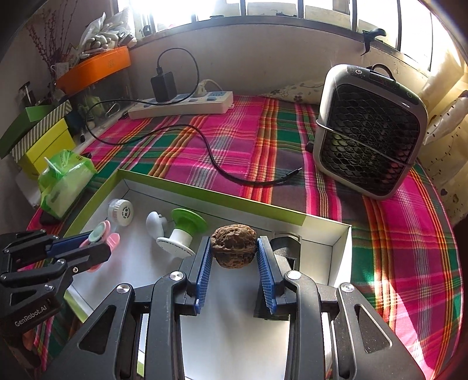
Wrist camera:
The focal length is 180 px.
To pick up the brown walnut, how wide is it across?
A. 4.5 cm
B. 2.9 cm
B. 2.9 cm
I'd like to know the distance between the brown walnut at (233, 245) and the grey mini fan at (370, 131).
A. 37.8 cm
B. 24.4 cm
C. 15.7 cm
D. 10.2 cm
C. 15.7 cm
What's the distance to the brown walnut from the camera position?
A. 2.8 cm
B. 5.4 cm
C. 10.5 cm
C. 10.5 cm
